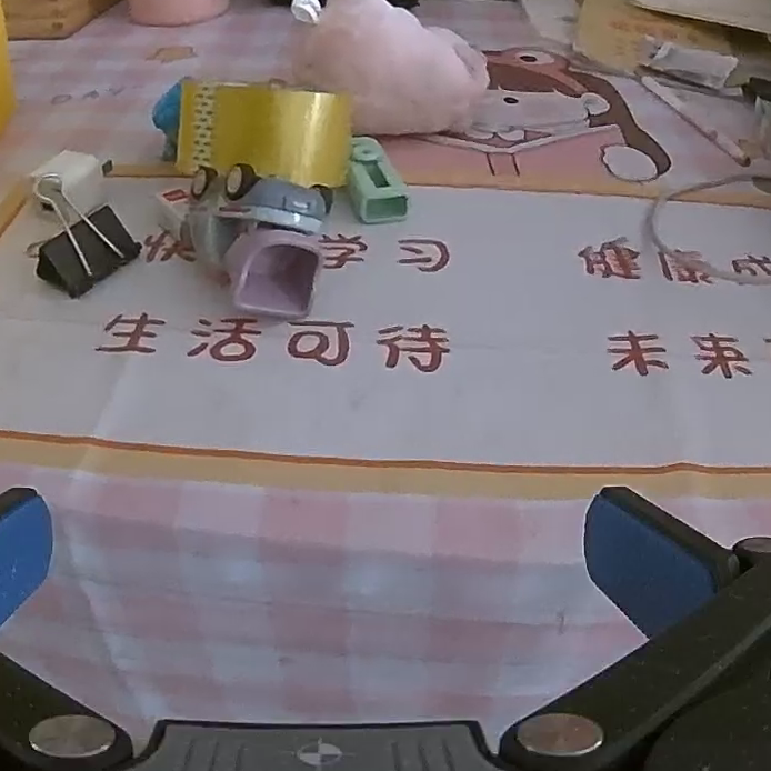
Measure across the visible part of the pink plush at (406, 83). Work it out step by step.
Real span: about 10.3 cm
Edges: (305, 24), (469, 120)
Apparent span = sqrt((469 - 305)^2 + (120 - 24)^2) = 190 px
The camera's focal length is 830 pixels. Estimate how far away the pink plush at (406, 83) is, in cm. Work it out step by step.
Depth = focal length * real span / apparent span = 830 * 10.3 / 190 = 45.0 cm
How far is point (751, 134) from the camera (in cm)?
46.8
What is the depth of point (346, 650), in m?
0.260
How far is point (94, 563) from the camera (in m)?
0.258
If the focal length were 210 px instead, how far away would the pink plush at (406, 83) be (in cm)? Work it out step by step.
Depth = focal length * real span / apparent span = 210 * 10.3 / 190 = 11.4 cm
